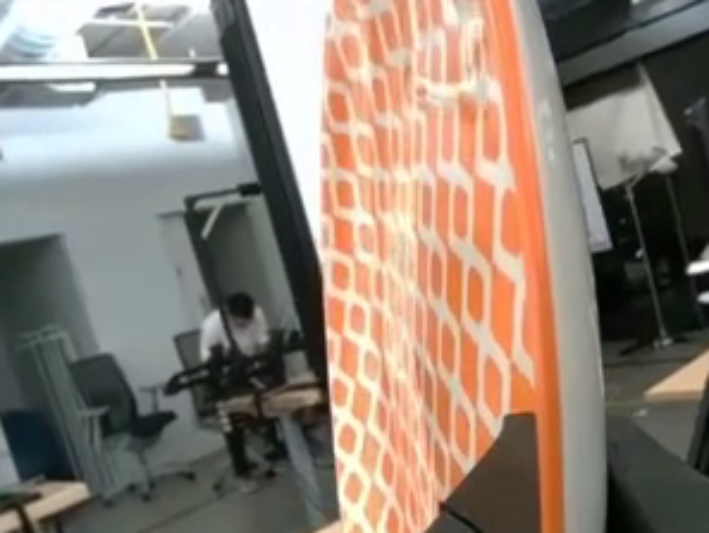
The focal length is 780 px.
Let me know the depth of the point at x=612, y=438. Answer: The camera is 0.09 meters from the point at x=612, y=438.
I'd like the distance from the camera to the point at x=650, y=25. Answer: About 4.98 meters from the camera.
Tell me how far into the scene the point at x=25, y=362 sits, measured from the camera. Answer: Roughly 5.11 meters from the viewpoint.
How far from the camera would you say the point at x=118, y=357 is? Answer: Somewhere near 5.25 meters.
How far is the point at x=144, y=254 from where the picture was taken? Answer: Approximately 5.36 meters.
Where along the depth axis is the point at x=48, y=314, counting from the camera? Answer: Its depth is about 5.17 meters.
